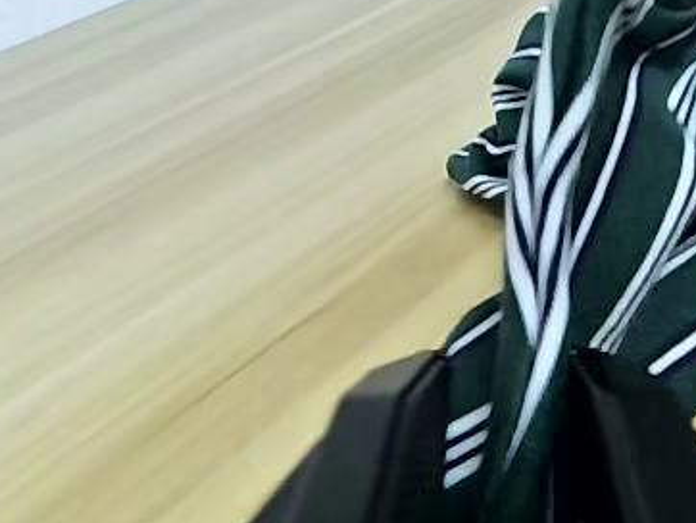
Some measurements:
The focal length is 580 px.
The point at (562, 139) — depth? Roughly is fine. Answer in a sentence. Its depth is about 90 mm.
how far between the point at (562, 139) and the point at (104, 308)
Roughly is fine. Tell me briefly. About 224 mm apart.
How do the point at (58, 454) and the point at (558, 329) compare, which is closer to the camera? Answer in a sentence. The point at (558, 329) is the nearer one.
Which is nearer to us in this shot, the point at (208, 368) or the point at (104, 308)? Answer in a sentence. That would be the point at (208, 368).
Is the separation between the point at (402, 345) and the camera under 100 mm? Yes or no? No
